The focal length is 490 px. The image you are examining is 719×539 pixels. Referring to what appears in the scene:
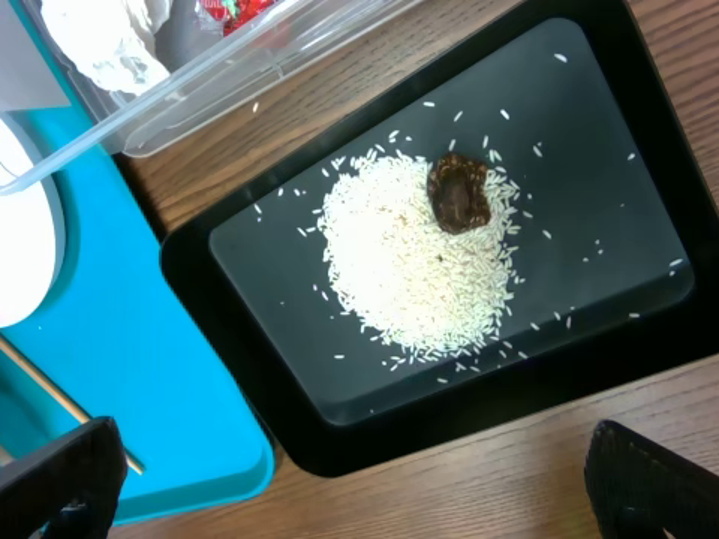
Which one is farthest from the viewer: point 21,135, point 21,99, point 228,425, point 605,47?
point 228,425

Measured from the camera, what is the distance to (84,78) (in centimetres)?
28.9

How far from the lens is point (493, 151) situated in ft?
0.85

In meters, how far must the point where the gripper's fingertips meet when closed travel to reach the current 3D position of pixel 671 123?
0.20

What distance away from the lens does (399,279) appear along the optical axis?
0.970 feet

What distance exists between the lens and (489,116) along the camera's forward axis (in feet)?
0.83

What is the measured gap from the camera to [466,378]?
1.021 ft

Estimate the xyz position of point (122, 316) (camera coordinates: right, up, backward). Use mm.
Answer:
(-177, -35, -360)

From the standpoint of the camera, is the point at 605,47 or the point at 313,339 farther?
the point at 313,339

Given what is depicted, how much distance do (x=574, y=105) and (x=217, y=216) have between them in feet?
0.69

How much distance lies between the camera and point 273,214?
302mm

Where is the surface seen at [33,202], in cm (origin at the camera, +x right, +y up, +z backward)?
(-22.8, 4.7, -33.4)

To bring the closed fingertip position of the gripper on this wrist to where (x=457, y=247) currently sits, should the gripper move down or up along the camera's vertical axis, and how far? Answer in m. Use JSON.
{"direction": "up", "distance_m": 0.047}

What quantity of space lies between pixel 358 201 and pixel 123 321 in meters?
0.21

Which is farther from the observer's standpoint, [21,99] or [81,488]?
[21,99]

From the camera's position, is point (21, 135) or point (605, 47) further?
point (21, 135)

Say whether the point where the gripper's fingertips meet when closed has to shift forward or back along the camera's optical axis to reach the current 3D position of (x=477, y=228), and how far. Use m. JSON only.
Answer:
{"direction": "forward", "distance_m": 0.178}

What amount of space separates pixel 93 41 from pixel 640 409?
0.37m

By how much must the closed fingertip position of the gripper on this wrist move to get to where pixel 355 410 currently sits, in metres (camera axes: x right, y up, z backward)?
(-0.001, -0.065, -0.246)

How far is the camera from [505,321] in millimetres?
291

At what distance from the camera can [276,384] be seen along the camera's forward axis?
1.083 feet

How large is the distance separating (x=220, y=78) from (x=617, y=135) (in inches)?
8.40

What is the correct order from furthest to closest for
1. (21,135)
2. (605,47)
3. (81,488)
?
1. (21,135)
2. (605,47)
3. (81,488)

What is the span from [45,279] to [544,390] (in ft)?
1.15

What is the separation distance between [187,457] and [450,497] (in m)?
0.21

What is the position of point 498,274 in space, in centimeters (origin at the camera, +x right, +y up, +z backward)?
(8.0, -0.3, -28.2)

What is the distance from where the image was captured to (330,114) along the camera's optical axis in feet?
0.90
